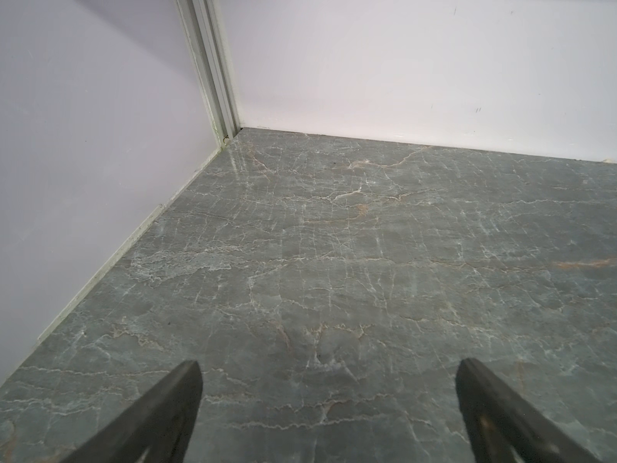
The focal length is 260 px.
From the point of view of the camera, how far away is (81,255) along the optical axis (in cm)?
28.1

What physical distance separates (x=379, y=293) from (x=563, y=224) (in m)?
0.217

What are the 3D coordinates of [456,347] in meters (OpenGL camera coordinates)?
(0.108, -0.079, -0.185)

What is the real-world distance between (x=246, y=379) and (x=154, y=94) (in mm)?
328

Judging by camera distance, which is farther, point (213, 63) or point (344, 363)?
point (213, 63)

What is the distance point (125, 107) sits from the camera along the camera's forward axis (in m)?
0.301

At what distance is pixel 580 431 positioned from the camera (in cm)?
14.7

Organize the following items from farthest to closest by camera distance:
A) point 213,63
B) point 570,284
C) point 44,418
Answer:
point 213,63, point 570,284, point 44,418

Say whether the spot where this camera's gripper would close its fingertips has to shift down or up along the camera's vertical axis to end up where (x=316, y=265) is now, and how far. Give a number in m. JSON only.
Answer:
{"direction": "up", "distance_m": 0.021}

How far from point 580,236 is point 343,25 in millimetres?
361

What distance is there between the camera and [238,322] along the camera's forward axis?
0.211m

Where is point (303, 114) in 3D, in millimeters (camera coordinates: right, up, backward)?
(-7, 183, -432)

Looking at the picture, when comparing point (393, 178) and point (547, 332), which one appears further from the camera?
point (393, 178)

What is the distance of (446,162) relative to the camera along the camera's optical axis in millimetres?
346

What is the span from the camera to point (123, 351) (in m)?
0.203

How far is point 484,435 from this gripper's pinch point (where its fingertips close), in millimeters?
50

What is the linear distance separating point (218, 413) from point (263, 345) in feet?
0.149

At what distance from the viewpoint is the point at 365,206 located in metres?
0.293

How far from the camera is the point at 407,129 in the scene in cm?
39.9

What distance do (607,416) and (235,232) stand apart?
12.16 inches

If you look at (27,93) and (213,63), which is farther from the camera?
(213,63)

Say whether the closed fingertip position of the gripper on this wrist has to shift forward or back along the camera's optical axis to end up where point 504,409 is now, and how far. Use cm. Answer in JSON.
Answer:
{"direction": "back", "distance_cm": 2.8}

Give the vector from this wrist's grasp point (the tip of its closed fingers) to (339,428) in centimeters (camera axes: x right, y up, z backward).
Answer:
(1.4, -6.2, -6.5)

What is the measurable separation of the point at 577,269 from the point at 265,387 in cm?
28.2

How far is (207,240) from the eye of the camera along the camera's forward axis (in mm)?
273

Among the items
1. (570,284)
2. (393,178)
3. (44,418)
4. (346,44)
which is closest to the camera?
(44,418)

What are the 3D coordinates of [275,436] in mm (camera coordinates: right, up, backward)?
(-19, -115, -160)
